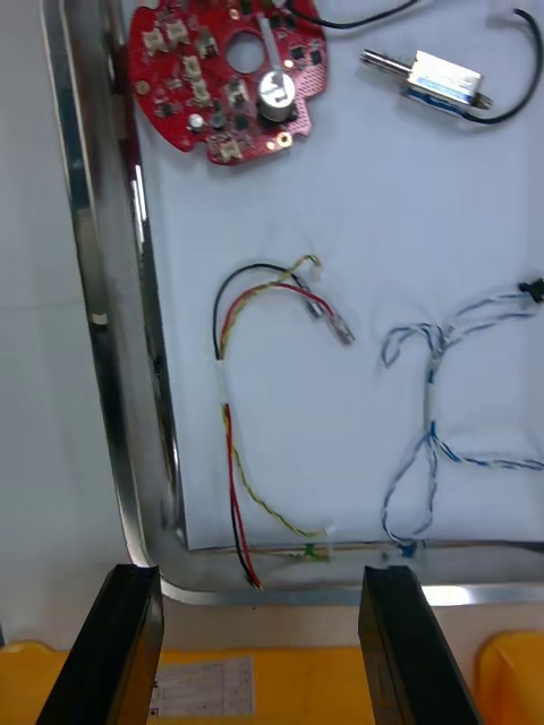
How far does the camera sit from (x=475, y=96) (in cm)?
20.1

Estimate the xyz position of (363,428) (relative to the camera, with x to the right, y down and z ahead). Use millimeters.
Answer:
(54, 35, 238)

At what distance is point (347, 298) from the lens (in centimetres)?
22.5

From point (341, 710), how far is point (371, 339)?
0.193m

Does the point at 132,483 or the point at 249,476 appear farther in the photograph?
the point at 249,476

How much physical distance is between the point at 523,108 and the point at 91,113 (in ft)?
0.638

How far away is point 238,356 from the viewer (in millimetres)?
236

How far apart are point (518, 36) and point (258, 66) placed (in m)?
0.115

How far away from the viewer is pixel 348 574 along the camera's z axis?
239 mm

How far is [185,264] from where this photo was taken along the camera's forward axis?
0.229m

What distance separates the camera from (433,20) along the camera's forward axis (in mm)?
196

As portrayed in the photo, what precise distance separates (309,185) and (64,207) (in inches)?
5.06

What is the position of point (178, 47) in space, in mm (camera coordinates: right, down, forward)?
(-38, -141, 198)

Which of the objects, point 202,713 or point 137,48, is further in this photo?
point 202,713

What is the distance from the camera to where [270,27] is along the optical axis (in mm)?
198

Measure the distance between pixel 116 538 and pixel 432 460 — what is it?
0.191 metres

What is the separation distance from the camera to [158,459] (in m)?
0.244

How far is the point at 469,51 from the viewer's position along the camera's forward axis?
19.7 centimetres

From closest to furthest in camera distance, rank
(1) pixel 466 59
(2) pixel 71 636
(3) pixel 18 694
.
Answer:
(1) pixel 466 59 → (3) pixel 18 694 → (2) pixel 71 636

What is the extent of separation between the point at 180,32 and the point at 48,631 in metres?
0.355

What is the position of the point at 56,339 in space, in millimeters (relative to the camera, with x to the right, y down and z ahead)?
(-115, -13, 249)

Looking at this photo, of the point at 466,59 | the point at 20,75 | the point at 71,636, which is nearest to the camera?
the point at 466,59

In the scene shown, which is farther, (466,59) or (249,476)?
(249,476)
